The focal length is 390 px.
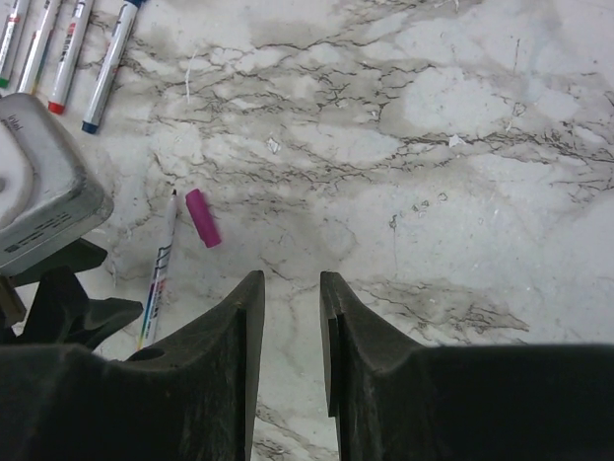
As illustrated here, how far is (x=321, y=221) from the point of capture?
0.27 m

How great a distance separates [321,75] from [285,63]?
0.03 m

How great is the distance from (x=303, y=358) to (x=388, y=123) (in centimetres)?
17.3

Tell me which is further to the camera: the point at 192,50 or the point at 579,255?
the point at 192,50

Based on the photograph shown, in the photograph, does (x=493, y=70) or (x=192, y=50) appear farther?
(x=192, y=50)

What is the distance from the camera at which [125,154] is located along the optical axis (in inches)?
11.62

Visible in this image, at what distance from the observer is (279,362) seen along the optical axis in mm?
279

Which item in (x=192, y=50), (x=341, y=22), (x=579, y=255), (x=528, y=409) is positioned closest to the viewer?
(x=528, y=409)

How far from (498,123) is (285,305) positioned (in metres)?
0.19

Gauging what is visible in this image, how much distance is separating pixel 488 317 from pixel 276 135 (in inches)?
7.40

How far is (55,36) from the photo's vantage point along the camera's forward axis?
302mm

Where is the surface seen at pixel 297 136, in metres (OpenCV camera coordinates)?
(-0.007, -0.065, 0.270)

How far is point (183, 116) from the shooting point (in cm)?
28.5

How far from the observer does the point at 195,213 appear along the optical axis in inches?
10.89

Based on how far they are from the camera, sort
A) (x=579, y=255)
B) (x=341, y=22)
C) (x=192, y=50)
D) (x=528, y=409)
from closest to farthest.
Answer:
(x=528, y=409), (x=579, y=255), (x=341, y=22), (x=192, y=50)

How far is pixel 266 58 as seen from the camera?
27.2 centimetres

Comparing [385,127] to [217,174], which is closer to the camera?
[385,127]

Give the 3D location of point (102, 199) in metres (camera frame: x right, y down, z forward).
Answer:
(-0.064, -0.010, 0.121)

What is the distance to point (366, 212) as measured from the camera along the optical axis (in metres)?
0.26

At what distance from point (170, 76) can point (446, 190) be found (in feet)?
0.70

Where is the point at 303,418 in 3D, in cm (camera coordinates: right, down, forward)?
(-0.3, 13.4, 27.7)

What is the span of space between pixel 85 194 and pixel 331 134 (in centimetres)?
18.2

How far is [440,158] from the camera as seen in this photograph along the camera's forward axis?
25.4 cm
